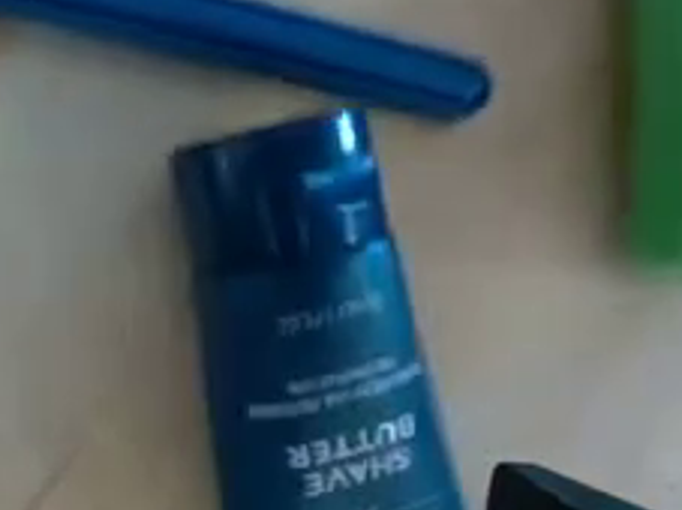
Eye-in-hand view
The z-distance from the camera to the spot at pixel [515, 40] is 0.177 metres.
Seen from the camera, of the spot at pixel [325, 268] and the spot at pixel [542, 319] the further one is the spot at pixel [542, 319].
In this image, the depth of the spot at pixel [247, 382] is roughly 0.132 metres.
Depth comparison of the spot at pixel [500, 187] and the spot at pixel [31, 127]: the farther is the spot at pixel [500, 187].
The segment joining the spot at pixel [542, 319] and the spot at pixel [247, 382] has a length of 0.061 metres.
